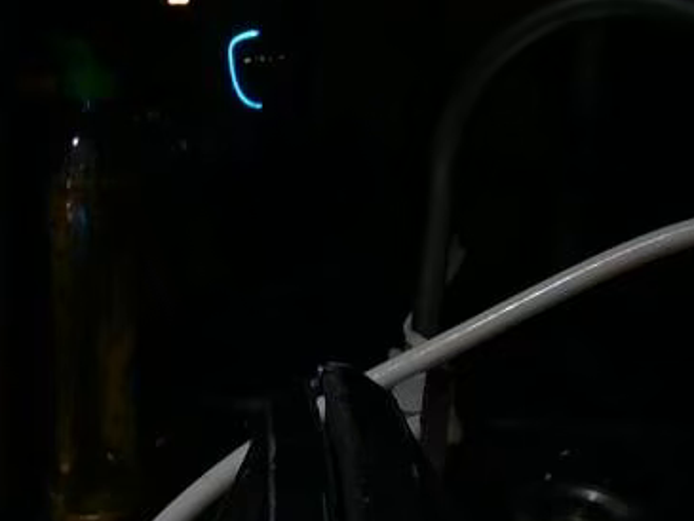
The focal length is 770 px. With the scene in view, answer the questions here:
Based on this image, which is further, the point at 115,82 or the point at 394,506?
the point at 115,82

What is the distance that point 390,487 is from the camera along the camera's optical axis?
78mm

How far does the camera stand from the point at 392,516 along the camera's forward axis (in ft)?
0.245

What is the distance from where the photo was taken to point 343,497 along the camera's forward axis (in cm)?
7.8

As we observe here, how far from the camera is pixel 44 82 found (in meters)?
0.402

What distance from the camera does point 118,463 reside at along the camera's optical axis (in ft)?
1.421

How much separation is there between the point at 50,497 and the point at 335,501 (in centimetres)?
41.9

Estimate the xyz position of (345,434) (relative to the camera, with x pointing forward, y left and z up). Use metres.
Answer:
(0.086, 0.000, -0.019)

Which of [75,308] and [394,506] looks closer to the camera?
[394,506]

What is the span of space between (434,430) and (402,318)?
0.104 m

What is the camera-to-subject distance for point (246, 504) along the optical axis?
78 millimetres

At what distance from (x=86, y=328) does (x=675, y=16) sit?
1.047 feet

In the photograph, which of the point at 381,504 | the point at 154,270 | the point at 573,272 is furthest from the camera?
the point at 154,270

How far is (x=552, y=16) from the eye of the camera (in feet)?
1.210

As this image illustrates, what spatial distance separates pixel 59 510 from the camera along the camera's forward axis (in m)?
0.434

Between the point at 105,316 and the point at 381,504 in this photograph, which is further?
the point at 105,316

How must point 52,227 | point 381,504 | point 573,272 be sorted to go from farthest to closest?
1. point 52,227
2. point 573,272
3. point 381,504

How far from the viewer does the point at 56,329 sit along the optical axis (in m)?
0.410

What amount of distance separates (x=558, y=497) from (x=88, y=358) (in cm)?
29.2

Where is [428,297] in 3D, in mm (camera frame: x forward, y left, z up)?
(430, -44, -20)

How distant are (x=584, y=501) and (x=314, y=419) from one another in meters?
0.434

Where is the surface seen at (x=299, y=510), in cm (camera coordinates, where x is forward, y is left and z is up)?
(7.5, 0.5, -2.5)

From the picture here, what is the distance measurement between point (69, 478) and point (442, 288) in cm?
23.9
